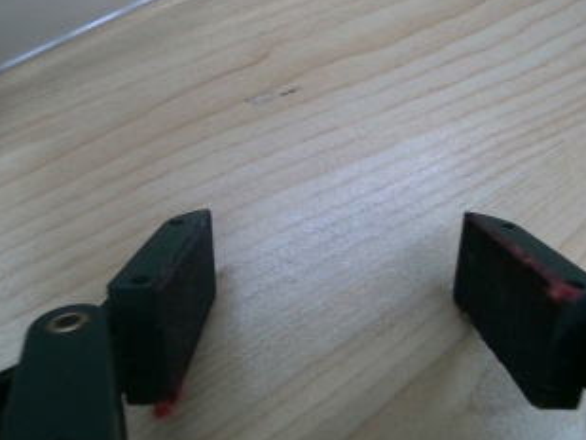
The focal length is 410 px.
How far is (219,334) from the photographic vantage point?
101 mm

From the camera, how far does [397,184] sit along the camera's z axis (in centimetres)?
12.3

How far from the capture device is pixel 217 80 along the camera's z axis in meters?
0.146

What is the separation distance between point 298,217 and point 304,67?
0.207ft

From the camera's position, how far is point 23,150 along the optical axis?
13.0 cm

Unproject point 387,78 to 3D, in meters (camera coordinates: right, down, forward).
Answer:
(0.034, -0.051, 0.146)

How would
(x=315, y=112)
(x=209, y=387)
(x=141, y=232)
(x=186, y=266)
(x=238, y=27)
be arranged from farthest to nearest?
(x=238, y=27) → (x=315, y=112) → (x=141, y=232) → (x=209, y=387) → (x=186, y=266)

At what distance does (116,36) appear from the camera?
0.516ft

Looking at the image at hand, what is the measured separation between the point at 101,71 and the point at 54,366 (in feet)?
0.410

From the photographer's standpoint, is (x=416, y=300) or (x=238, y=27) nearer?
(x=416, y=300)

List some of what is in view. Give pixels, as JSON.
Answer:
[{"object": "clear sheet", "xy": [16, 35]}]

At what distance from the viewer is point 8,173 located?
4.95 inches

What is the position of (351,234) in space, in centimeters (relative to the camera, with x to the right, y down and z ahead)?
(1.7, 0.4, 11.5)

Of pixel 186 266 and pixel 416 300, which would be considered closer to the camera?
pixel 186 266

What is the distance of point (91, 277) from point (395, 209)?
86mm

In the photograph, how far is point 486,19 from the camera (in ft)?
0.533

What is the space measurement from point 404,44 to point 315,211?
82mm

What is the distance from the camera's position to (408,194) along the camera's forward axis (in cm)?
12.2
